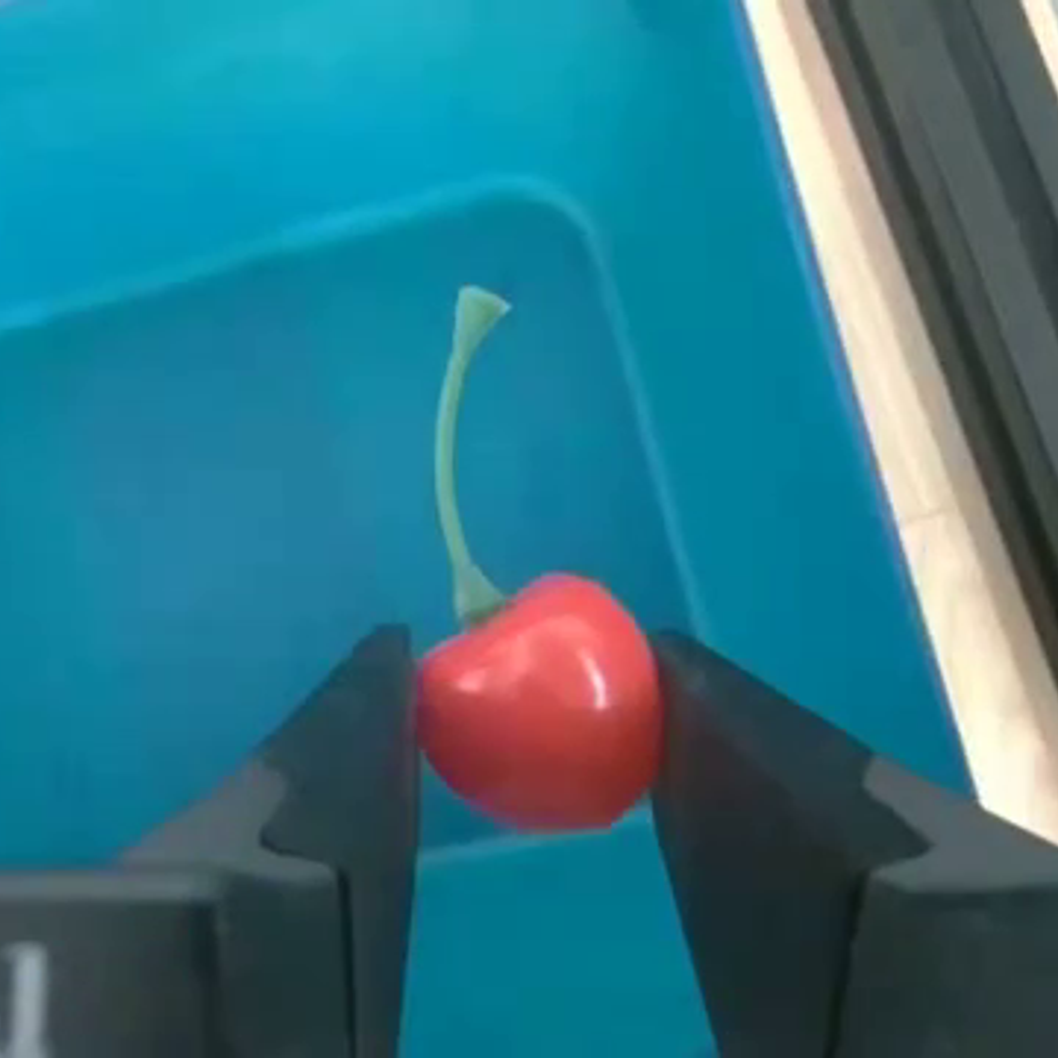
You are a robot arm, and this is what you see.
Find the distance between the red cherry at (536, 689) and the camera. I need it in inches. Tell me briefly.
The depth is 3.6 inches.
Measure the width of the red cherry at (536, 689) from the image. I need it in inches. Tell me briefly.
0.9 inches
